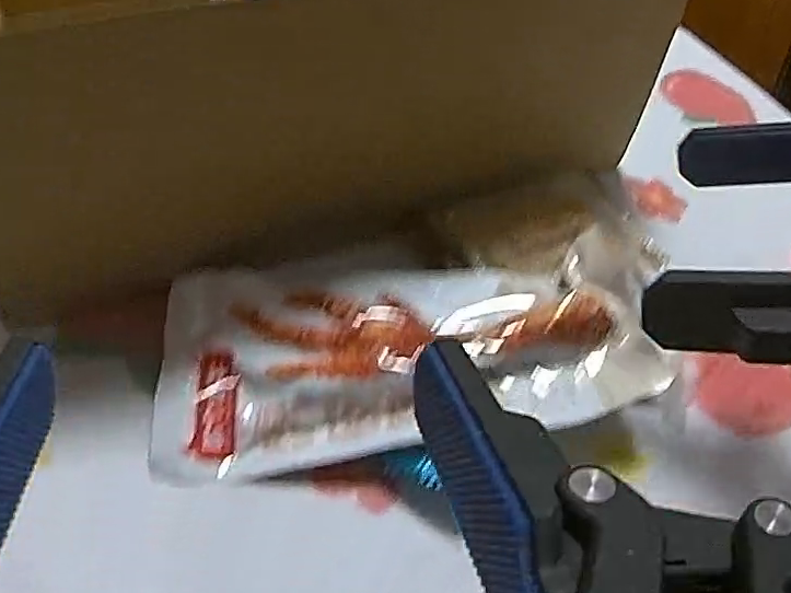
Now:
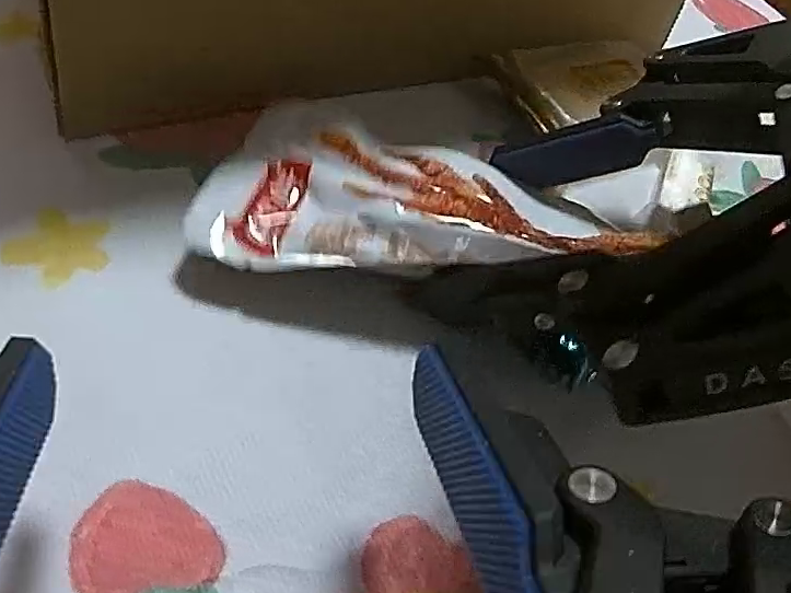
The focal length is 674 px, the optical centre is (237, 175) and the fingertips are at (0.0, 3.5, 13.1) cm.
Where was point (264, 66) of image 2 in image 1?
[187, 252]
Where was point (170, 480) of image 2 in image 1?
out of view
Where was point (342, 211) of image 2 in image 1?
[274, 396]
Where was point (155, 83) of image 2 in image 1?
[88, 277]
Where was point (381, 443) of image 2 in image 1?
out of view
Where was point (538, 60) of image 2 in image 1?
[472, 215]
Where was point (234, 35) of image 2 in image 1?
[153, 233]
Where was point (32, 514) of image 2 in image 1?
out of view
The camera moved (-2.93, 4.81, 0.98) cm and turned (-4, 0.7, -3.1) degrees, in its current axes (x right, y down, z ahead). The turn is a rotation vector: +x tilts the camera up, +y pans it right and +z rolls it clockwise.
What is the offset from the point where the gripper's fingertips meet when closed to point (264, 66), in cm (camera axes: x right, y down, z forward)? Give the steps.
In image 1: (187, 252)
Lens distortion: small
Corrected for the turn = (187, 252) rotated by (4, -0.7, 3.1) degrees = (176, 202)
Shift in y = 202 − 66 = 136 px
Pixels from centre = 202 − 175 = 27 px
Depth = (focal length × move down − pixels from centre × move ahead) / shift = (674 × 4.81 − 27 × 0.98) / 136 = (3241.94 − 26.46) / 136 = 3215.48 / 136 = 23.6 cm
Right of the camera = (x − centre x) × depth / focal length = (264 − 237) × 23.6 / 674 = 0.9 cm
Down from the camera = (y − centre y) × depth / focal length = (66 − 175) × 23.6 / 674 = -3.8 cm
Offset = (right, down, depth) − fingertips = (0.9, -3.8, 23.6) − (0.0, 3.5, 13.1) = (0.9, -7.3, 10.5) cm
Would closing now pinch that exact spot? no
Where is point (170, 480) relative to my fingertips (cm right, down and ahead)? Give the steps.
In image 1: out of view, so can't triangulate
Estimated depth ≈ 14.7 cm
Right of the camera ≈ -1.6 cm
Down from the camera ≈ 7.2 cm
Offset = (right, down, depth) − fingertips = (-1.6, 7.2, 14.7) − (0.0, 3.5, 13.1) = (-1.6, 3.7, 1.6) cm
Would closing now pinch that exact spot? no
